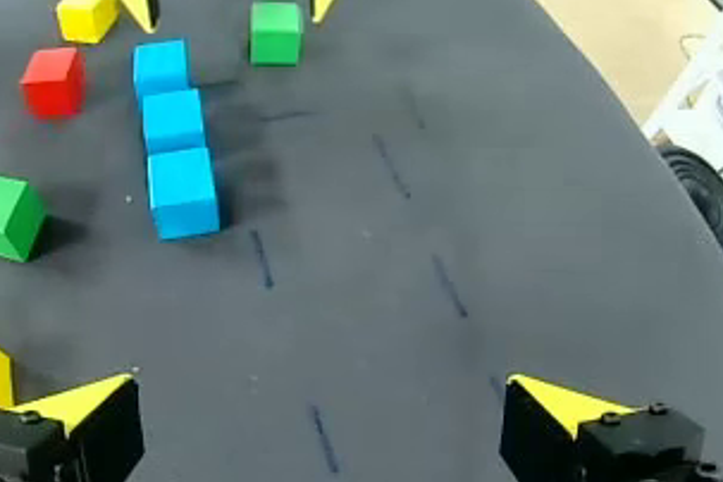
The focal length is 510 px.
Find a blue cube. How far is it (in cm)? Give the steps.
Position in the image: (184, 199)
Edges: (175, 151), (189, 236)
Apparent size = sqrt((189 - 175)^2 + (236 - 151)^2) = 86 px
Physical size ≈ 4.0 cm
Depth = focal length * physical size / apparent size = 510 * 4.0 / 86 = 23.7 cm
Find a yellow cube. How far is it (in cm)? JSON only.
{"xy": [89, 10], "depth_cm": 28.5}
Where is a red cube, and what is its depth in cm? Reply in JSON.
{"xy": [56, 75], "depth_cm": 24.9}
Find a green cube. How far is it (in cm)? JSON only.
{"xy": [3, 211], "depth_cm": 19.8}
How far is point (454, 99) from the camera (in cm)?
31.9
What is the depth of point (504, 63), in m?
0.350
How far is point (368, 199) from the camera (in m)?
0.265
